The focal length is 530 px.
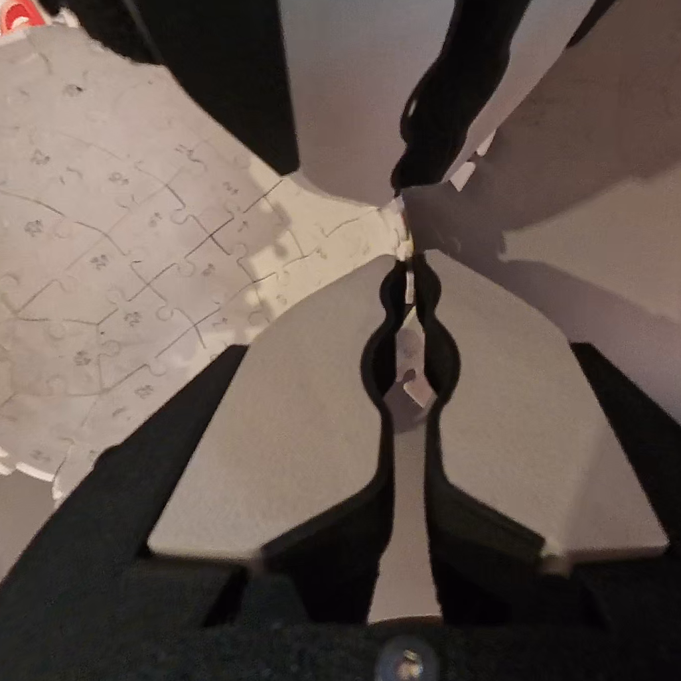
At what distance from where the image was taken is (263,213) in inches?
8.29

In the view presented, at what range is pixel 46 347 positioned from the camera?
0.616ft

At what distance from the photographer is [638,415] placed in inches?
3.00

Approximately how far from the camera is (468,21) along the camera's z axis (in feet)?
0.286

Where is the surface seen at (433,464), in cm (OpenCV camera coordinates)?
(1.3, 1.7, 7.4)

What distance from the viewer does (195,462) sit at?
3.09 inches

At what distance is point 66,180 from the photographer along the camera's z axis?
182 mm

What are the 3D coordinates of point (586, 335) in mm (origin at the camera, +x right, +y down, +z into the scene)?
(91, -2, 186)

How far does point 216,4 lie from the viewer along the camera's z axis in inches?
2.09

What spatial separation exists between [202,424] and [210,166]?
0.471ft

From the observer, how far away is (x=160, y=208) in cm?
20.7

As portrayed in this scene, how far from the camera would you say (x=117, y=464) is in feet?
0.261

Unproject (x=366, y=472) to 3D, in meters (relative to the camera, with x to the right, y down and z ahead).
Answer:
(0.004, 0.017, 0.074)
